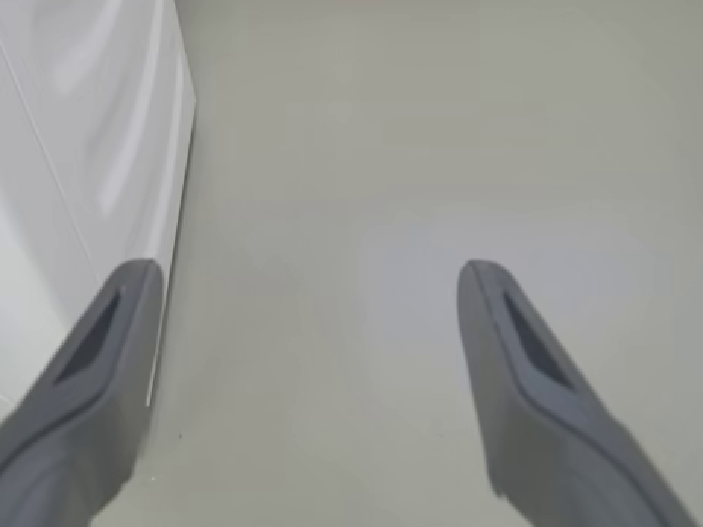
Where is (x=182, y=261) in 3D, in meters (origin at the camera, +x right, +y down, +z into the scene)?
(-0.145, -0.001, 0.640)

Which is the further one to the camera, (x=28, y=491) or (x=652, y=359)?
(x=652, y=359)

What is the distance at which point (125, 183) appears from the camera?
50.7 cm

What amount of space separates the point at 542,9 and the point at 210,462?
63.6 centimetres

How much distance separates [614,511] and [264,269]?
1.865 feet

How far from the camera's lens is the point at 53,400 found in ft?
0.251

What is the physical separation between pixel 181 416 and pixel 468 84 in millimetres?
454

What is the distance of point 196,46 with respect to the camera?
865 millimetres

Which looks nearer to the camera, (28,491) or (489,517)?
(28,491)

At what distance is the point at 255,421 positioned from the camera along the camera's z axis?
54.0 cm

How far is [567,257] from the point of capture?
62.2 cm

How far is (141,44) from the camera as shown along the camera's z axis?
55.6 cm

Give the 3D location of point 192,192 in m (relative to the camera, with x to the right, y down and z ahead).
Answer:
(-0.151, -0.066, 0.699)

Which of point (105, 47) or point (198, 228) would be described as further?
point (198, 228)

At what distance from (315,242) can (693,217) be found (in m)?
0.313

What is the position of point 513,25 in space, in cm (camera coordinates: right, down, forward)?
(18.6, -27.2, 84.8)

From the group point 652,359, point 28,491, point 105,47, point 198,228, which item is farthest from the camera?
point 198,228

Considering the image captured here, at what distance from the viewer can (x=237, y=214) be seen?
0.677m

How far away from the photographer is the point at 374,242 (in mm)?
646

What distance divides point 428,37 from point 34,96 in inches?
22.81

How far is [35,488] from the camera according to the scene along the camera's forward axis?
6.7 centimetres

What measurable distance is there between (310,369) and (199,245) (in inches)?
6.43

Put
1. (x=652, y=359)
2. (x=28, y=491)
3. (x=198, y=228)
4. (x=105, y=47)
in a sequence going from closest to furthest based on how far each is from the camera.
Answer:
(x=28, y=491) < (x=105, y=47) < (x=652, y=359) < (x=198, y=228)
